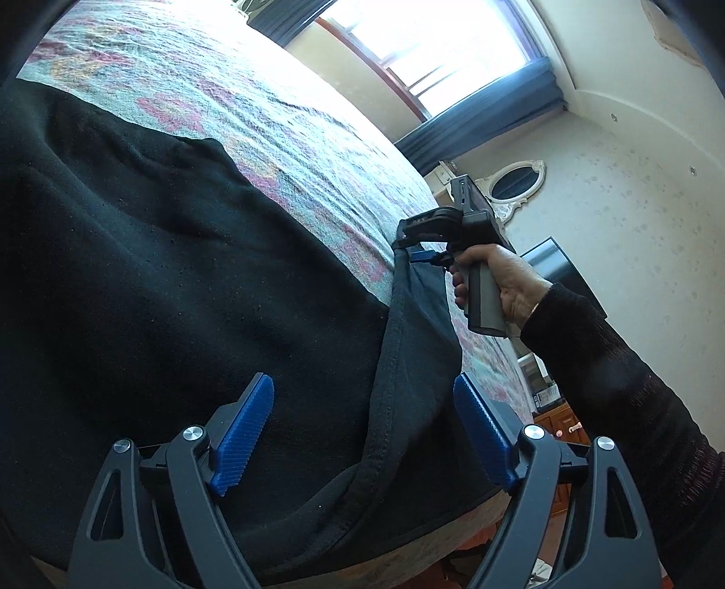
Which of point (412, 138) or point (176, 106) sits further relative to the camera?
point (412, 138)

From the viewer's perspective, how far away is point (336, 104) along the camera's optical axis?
755mm

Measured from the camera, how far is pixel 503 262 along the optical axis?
27.6 centimetres

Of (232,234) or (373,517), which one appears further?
(232,234)

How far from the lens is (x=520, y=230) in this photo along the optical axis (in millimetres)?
2398

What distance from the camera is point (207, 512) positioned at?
40 millimetres

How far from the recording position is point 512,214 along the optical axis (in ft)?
8.288

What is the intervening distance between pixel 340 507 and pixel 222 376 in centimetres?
8.8

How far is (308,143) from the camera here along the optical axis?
0.355 m

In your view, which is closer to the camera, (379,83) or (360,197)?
(360,197)

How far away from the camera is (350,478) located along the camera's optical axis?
0.425ft

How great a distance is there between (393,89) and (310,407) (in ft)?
11.630

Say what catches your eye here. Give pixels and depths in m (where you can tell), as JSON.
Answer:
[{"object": "television", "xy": [558, 267], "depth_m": 1.735}, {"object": "oval mirror", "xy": [517, 181]}, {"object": "floral bedspread", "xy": [272, 113], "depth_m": 0.310}]

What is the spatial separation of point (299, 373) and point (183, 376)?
0.216 ft

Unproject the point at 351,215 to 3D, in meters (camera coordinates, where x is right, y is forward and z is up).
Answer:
(-0.015, 0.321, 0.104)

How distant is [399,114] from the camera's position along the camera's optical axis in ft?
9.188

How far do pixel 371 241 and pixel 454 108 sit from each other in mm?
3350

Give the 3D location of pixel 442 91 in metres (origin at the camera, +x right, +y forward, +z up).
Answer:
(0.975, 2.607, 2.637)
